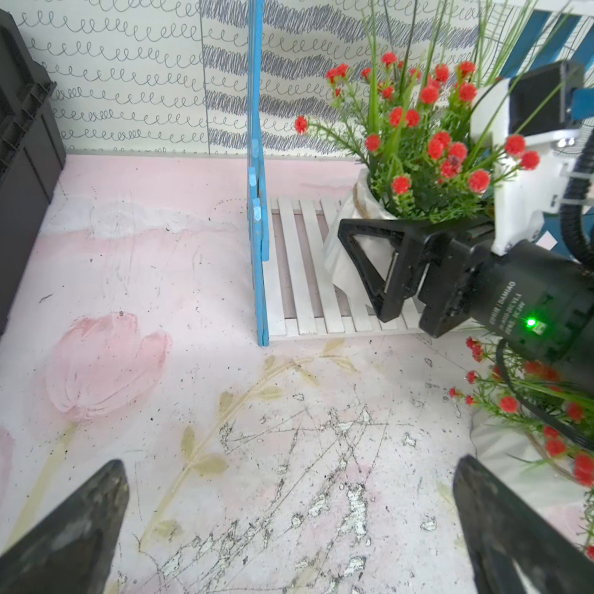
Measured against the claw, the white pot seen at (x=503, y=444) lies right.
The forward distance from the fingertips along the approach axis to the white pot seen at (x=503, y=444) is 137 millimeters.
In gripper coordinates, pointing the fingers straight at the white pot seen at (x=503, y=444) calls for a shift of 183 millimeters right and 153 millimeters down.
